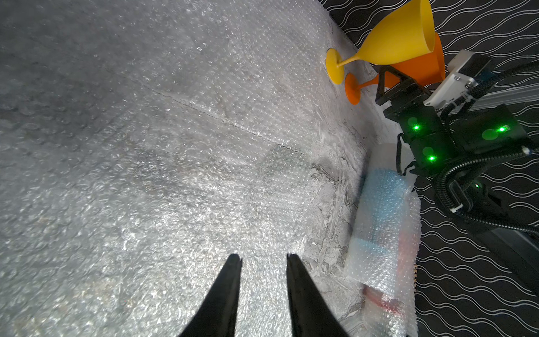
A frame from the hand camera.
**Compute the x-y correction (tool frame, no approach) needed to point the gripper at the bubble wrap seen at 186,143.
A) 94 millimetres right, 6 millimetres up
B) 94 millimetres left, 6 millimetres up**
B

**What is the remaining forward travel for the fingers to reach the bubble wrap seen at 186,143?
A) 70 millimetres
B) 297 millimetres
C) 34 millimetres
D) 145 millimetres**
D

